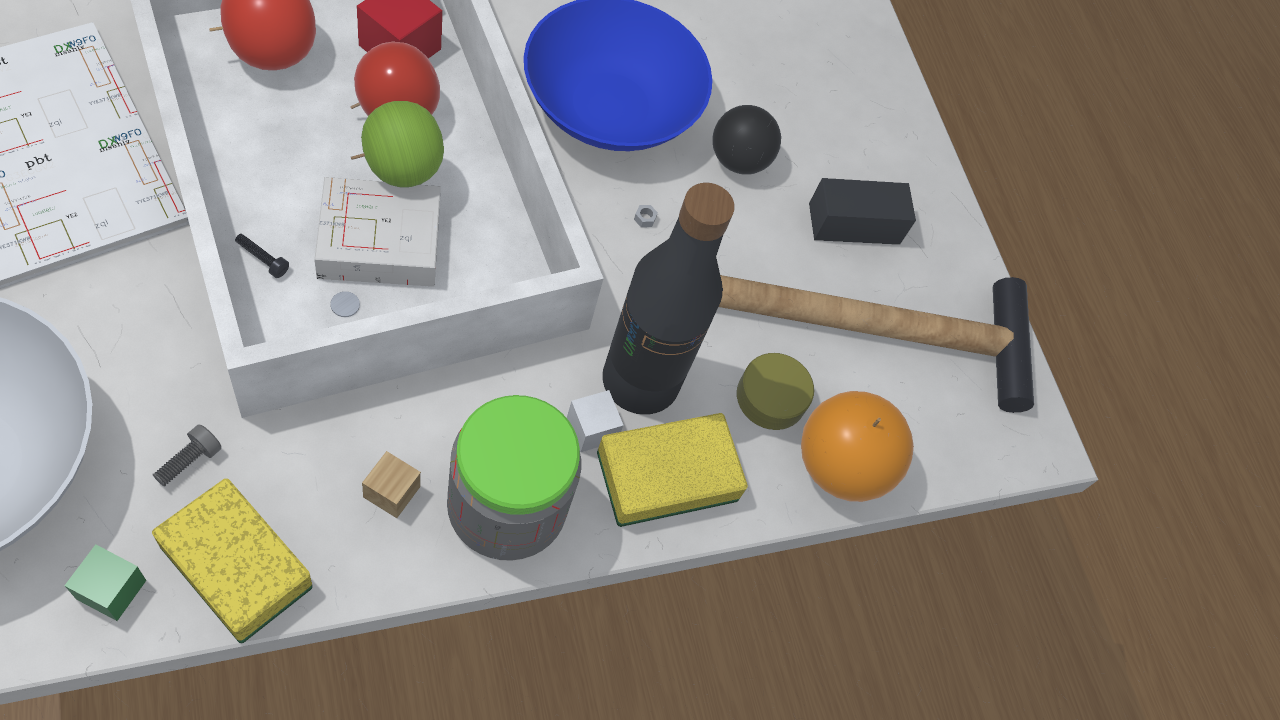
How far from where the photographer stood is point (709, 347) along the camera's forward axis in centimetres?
92.4

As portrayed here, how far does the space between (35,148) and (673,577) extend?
1140mm

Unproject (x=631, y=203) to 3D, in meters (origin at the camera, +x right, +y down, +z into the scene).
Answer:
(-0.007, -0.127, 0.974)

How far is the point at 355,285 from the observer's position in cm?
89.3

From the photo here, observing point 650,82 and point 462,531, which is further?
point 650,82

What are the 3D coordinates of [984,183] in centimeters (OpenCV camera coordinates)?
(65.0, -33.3, 225.6)

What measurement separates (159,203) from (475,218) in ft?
0.766

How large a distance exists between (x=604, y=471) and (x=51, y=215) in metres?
0.443

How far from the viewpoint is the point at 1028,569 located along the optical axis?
190.1 centimetres

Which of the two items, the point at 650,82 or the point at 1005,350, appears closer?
the point at 1005,350

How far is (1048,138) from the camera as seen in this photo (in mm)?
2338

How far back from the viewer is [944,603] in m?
1.850

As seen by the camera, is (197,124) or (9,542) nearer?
(9,542)

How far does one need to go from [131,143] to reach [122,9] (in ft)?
0.471

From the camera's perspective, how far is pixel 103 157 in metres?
0.898

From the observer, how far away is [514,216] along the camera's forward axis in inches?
37.20

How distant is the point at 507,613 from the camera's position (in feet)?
5.662
